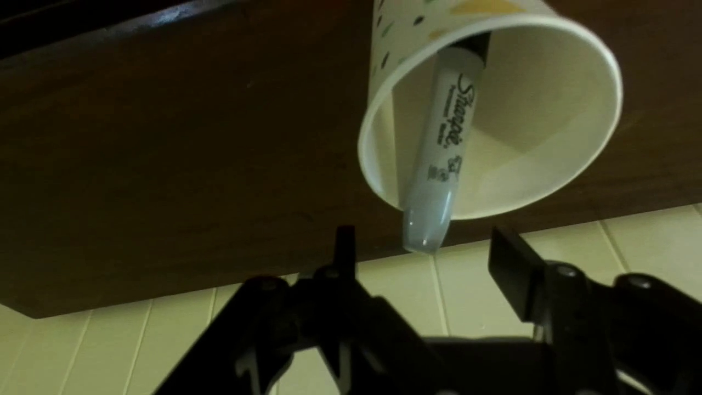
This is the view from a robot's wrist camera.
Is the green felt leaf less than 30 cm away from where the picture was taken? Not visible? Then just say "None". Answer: None
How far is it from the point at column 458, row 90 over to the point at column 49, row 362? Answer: approx. 54 cm
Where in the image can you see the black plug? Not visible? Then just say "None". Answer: None
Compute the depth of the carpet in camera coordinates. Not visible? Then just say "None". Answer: None
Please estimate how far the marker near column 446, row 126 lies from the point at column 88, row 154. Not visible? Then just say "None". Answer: approx. 25 cm
